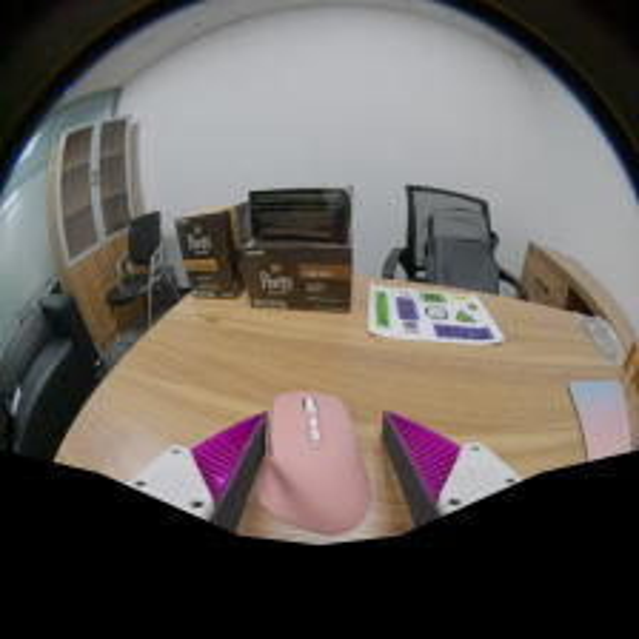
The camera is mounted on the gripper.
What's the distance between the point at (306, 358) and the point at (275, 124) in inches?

Somewhere around 62.2 in.

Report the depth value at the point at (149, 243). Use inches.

It's roughly 58.2 in from the lens.

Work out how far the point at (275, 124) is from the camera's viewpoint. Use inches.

46.8 in or so.

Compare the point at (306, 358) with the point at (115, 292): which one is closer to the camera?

Closer: the point at (306, 358)

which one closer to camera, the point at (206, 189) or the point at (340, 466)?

Going with the point at (340, 466).

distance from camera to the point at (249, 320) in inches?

Somewhere near 13.5 in.

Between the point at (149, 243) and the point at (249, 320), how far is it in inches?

Roughly 67.9 in.

